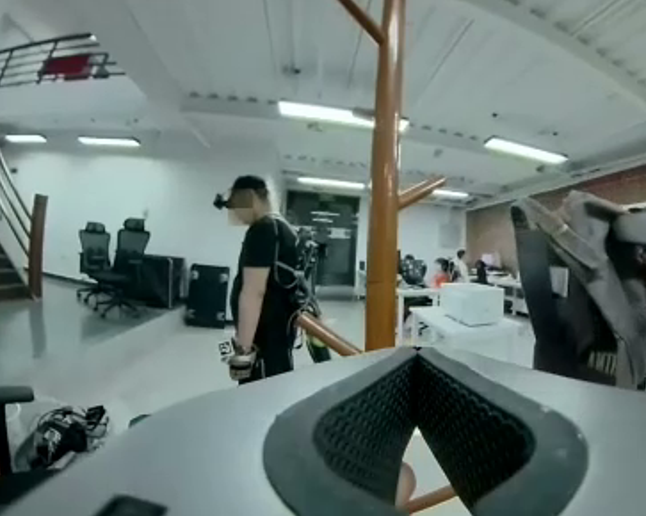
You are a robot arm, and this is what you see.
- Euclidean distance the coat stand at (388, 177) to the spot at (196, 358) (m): 3.40
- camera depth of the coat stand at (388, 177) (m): 0.26
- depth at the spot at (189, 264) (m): 4.22
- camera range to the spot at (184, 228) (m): 4.19
